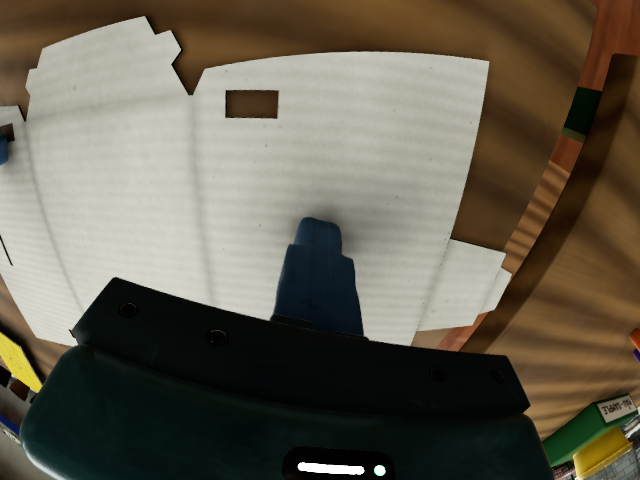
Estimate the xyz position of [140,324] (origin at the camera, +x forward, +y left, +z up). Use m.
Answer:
(0.052, 0.037, -0.017)

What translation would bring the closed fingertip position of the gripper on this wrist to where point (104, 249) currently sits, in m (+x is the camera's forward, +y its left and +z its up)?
(0.007, 0.137, -0.008)

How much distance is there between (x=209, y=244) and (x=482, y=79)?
161mm

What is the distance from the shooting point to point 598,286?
6.90 inches

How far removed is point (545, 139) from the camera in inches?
4.83

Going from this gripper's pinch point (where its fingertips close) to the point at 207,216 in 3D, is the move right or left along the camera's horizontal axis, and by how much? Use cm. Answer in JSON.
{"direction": "left", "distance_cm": 5.6}

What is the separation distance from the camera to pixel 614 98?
0.374ft

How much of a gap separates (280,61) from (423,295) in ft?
0.49

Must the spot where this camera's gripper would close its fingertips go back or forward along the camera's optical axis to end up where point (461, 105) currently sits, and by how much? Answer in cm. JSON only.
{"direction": "back", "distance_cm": 3.6}

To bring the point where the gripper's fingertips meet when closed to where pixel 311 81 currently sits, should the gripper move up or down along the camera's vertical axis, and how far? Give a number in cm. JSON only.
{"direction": "up", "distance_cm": 6.5}

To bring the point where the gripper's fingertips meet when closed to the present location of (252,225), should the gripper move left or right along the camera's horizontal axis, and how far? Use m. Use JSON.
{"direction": "left", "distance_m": 0.032}

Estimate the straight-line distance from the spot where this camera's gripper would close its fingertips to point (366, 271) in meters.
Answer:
0.04

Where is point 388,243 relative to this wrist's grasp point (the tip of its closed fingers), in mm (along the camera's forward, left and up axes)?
(2, -38, -4)

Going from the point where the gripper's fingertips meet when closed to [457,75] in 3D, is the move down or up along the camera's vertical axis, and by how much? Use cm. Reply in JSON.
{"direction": "up", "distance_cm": 7.1}

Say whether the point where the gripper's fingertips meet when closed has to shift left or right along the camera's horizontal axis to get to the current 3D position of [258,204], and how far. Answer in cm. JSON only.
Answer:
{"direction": "left", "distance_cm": 2.8}

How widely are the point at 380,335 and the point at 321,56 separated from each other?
0.17 meters

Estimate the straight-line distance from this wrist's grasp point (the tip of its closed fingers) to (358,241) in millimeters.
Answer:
22

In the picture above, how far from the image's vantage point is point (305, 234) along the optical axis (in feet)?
0.43

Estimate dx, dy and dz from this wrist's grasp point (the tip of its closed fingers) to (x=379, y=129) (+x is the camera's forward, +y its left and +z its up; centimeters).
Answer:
(-2.8, -2.8, 4.7)

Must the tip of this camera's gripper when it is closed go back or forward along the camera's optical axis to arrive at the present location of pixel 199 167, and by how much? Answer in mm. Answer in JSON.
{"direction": "back", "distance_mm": 18}
